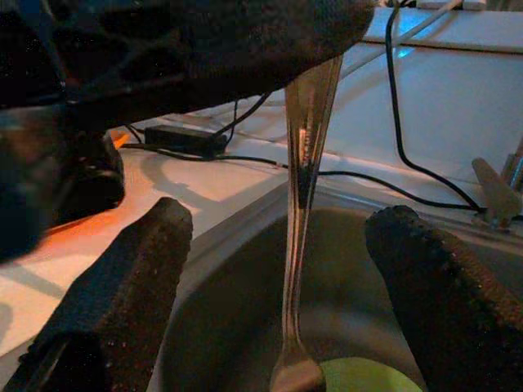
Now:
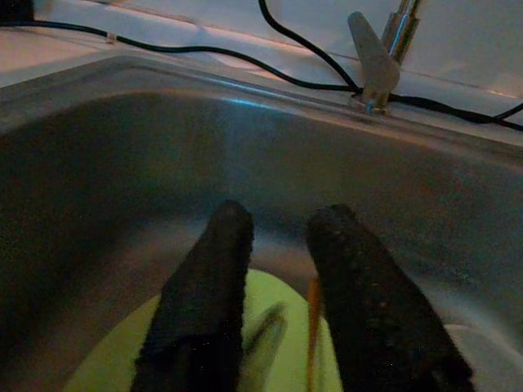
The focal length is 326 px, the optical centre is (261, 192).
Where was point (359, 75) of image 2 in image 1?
[479, 197]
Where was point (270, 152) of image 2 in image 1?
hidden
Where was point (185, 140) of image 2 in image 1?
[335, 245]
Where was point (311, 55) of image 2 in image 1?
[434, 180]
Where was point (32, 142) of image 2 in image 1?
[256, 246]
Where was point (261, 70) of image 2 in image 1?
[390, 189]
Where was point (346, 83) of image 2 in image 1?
[467, 203]
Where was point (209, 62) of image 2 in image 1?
[348, 183]
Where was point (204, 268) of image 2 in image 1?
on the gripper
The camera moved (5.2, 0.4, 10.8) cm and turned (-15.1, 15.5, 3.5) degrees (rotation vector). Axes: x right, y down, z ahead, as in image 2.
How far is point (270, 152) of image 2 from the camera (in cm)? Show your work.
Same point in image 1: hidden, so can't triangulate
Depth ~ 31.8 cm
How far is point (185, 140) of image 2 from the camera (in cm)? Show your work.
Same point in image 1: (335, 245)
Lens distortion: small
Corrected for the turn = (335, 245) rotated by (15.1, -15.5, -3.5) degrees = (245, 156)
Disparity in x = 245 - 185 = 60 px
Pixels from centre = 245 - 261 = -16 px
Depth = (focal length * move right - pixels from centre * move ahead) / disparity = (326 * 5.2 - (-16) * 10.8) / 60 = (1695.2 - (-172.8)) / 60 = 1868 / 60 = 31.1 cm
